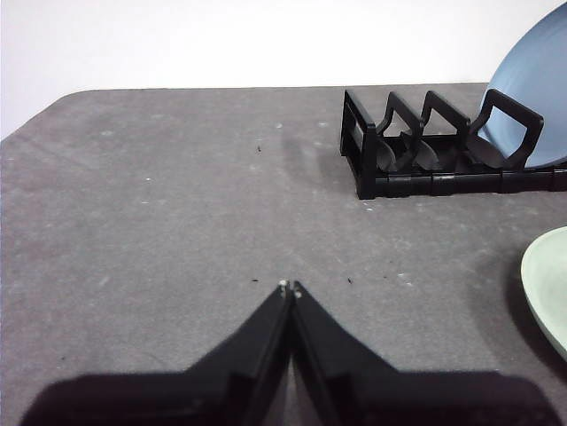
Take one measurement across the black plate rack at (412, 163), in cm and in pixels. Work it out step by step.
Real span ≈ 20.4 cm
Opposite edges: (340, 145), (536, 142)
Span in pixels = √((536 − 340)² + (145 − 142)²) = 196 px
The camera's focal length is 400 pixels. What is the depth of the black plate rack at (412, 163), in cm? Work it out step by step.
Distance from the camera = focal length × real span / span in pixels = 400 × 20.4 / 196 = 41.6 cm
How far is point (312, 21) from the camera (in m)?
0.70
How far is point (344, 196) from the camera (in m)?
0.41
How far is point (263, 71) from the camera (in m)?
0.74
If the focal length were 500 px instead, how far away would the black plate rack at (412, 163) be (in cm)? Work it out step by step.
Distance from the camera = focal length × real span / span in pixels = 500 × 20.4 / 196 = 52.0 cm
